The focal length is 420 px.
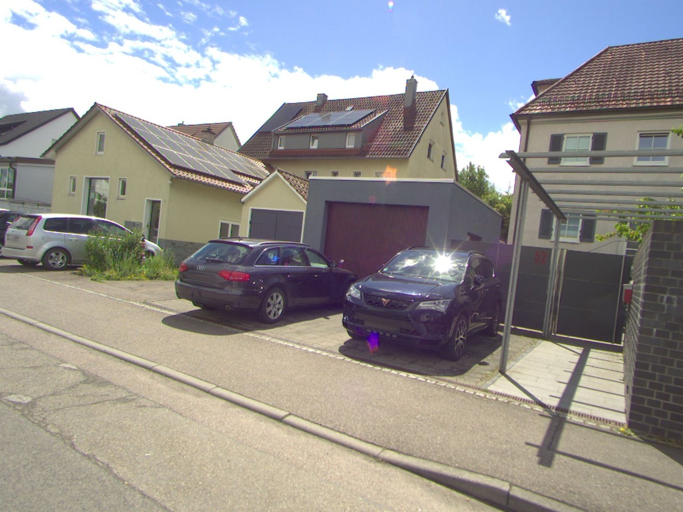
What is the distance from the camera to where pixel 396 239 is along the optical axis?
37.1 ft

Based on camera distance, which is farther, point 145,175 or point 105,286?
point 145,175

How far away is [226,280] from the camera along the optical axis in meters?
6.93

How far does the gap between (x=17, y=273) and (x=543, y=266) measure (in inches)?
513

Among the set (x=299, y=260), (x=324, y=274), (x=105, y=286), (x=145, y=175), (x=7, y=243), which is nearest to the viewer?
(x=324, y=274)

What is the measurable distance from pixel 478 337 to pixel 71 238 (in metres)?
11.4

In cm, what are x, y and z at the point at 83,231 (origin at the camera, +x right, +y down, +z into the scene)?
(-751, -67, 1277)

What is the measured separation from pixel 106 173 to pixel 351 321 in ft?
57.5

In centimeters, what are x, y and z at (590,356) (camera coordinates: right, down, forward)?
(446, 174, 727)

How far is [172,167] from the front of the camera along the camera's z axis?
1697cm

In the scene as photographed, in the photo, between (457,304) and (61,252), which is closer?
(457,304)

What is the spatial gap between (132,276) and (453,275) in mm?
8879

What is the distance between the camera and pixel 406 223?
11218mm

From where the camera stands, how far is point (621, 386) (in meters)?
5.39

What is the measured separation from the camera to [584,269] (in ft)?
29.7

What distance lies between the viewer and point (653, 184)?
5.41 meters

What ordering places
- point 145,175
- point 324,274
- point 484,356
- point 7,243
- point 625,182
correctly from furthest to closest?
point 145,175, point 7,243, point 324,274, point 484,356, point 625,182

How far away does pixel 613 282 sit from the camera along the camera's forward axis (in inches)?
346

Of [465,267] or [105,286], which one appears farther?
[105,286]

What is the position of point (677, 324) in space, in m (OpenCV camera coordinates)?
(3.12, 0.61, 3.73)

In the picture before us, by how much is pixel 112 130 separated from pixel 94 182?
2856 mm

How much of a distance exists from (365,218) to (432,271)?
4.03 metres

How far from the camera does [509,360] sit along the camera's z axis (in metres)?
5.63
